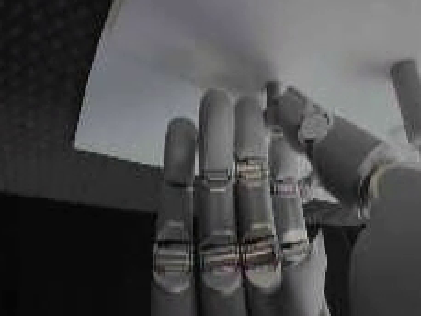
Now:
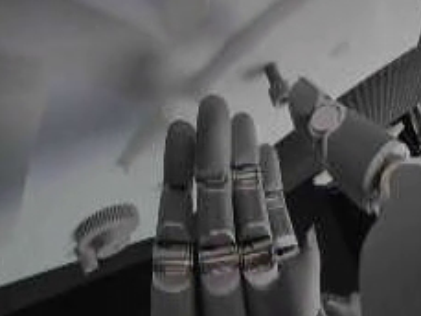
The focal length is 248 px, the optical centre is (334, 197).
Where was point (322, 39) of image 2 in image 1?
out of view
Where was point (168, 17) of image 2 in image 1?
out of view
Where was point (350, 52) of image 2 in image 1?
out of view
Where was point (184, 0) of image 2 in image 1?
out of view
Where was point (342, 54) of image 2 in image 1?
out of view
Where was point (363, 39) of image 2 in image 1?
out of view
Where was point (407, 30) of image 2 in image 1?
out of view
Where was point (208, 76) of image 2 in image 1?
out of view
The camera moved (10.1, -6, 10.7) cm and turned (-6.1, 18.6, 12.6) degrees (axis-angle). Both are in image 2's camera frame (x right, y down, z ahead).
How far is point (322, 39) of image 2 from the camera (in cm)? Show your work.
In image 1: out of view, so can't triangulate
Depth by eye ≈ 14.7 cm
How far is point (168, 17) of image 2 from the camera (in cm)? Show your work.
In image 1: out of view, so can't triangulate
Depth by eye ≈ 7.0 cm
